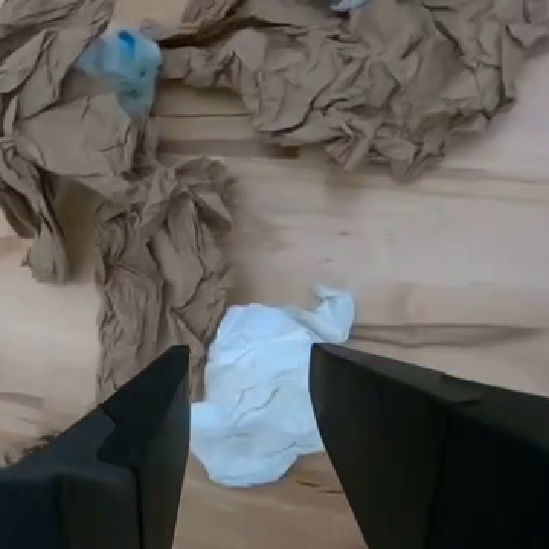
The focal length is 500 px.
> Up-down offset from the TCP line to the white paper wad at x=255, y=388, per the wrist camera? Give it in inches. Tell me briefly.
The white paper wad at x=255, y=388 is 1.7 in down.
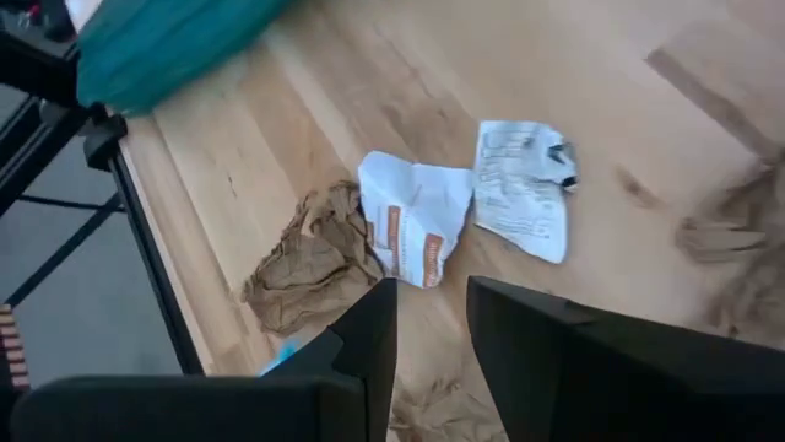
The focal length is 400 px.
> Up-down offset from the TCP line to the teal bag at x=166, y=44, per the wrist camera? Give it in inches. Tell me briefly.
The teal bag at x=166, y=44 is 3.1 in up.
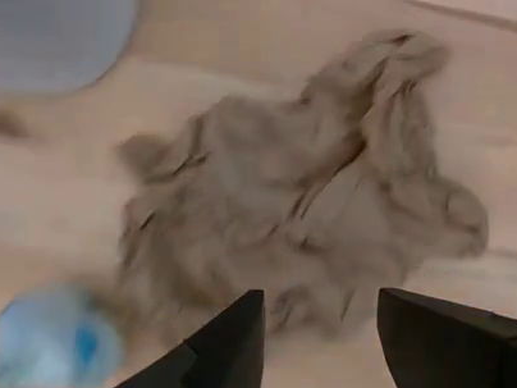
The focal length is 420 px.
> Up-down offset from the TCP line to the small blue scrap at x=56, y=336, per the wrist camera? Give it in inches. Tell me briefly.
The small blue scrap at x=56, y=336 is 1.3 in down.
